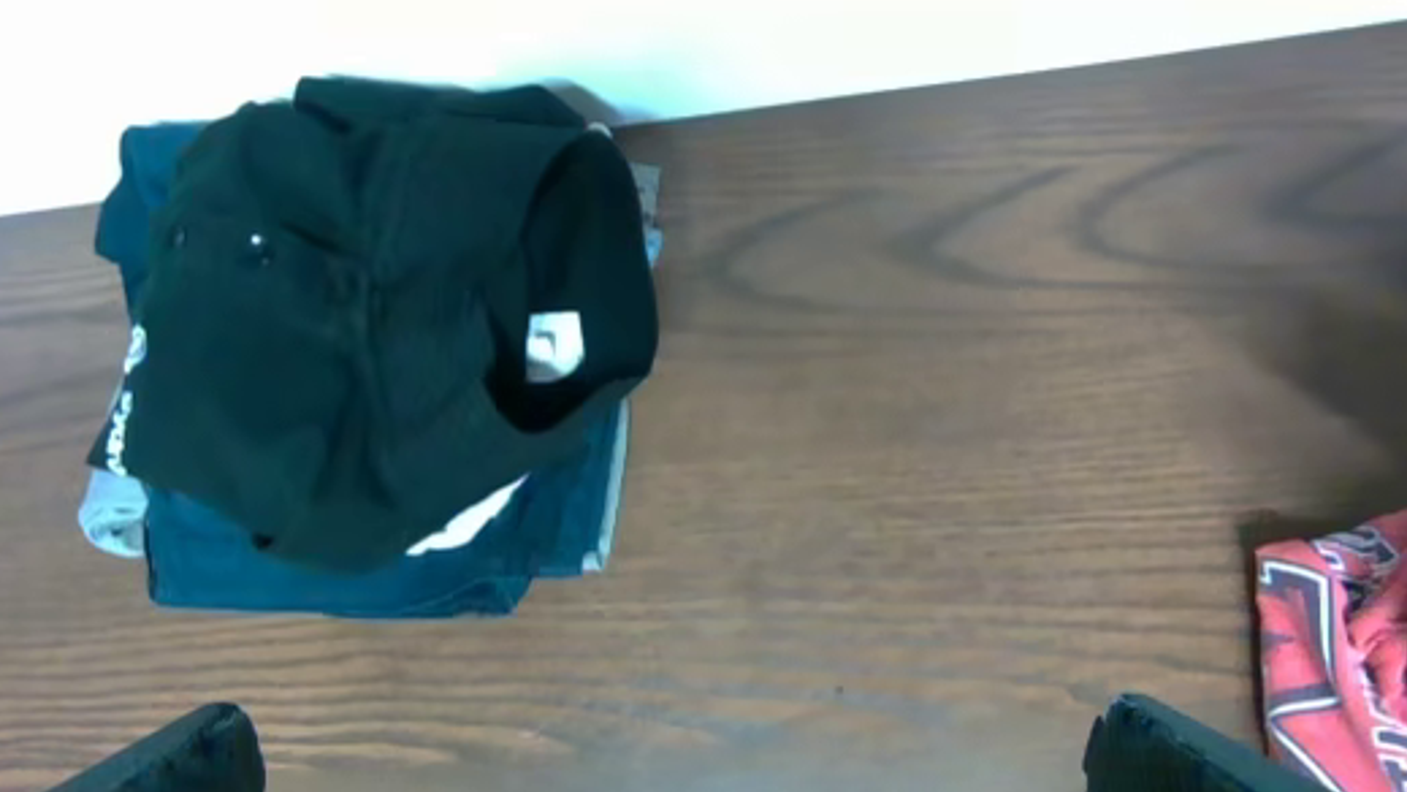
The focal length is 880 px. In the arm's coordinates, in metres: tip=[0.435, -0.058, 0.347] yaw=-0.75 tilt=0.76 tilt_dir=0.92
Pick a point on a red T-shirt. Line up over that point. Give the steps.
Red T-shirt: pixel (1364, 595)
Going straight down, the gripper lands at: (739, 718)
Offset right in the image: about 0.275 m
Offset up in the image: about 0.053 m
Image right, in the arm's axes = (cos(yaw), sin(yaw)) = (cos(-0.75), sin(-0.75)) = (0.732, -0.682)
Image up, in the arm's axes = (-sin(yaw), cos(yaw)) = (0.682, 0.732)
Move = offset right * image right + offset up * image up = 0.275 * (0.732, -0.682) + 0.053 * (0.682, 0.732) = (0.237, -0.149) m
New position = tip + move = (0.435, -0.058) + (0.237, -0.149) = (0.672, -0.207) m
Distance to move = sqrt(0.237^2 + (-0.149)^2) = 0.280 m
Lined up to begin with (within 0.02 m)? 0.280 >= 0.02, so no
